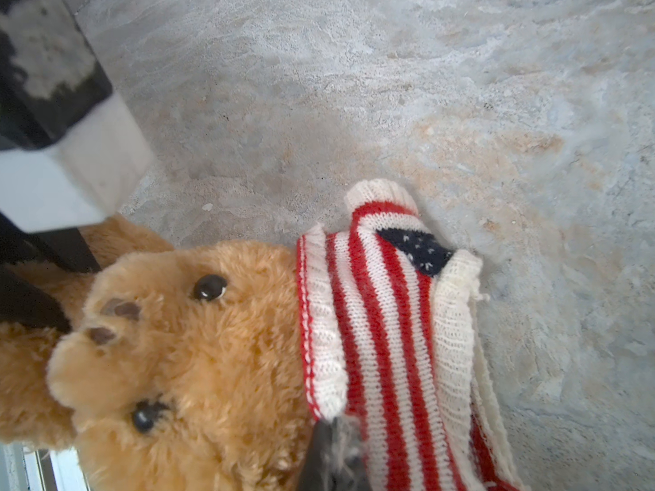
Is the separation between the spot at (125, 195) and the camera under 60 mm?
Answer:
no
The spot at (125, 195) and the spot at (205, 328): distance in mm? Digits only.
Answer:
49
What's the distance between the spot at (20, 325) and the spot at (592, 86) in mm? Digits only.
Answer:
322
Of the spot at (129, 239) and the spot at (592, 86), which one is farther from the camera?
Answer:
spot at (592, 86)
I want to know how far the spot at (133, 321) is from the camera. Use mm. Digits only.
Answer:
100
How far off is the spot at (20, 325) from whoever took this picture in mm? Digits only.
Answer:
114
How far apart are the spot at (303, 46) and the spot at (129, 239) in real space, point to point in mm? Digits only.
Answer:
221
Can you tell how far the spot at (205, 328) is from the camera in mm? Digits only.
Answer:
107
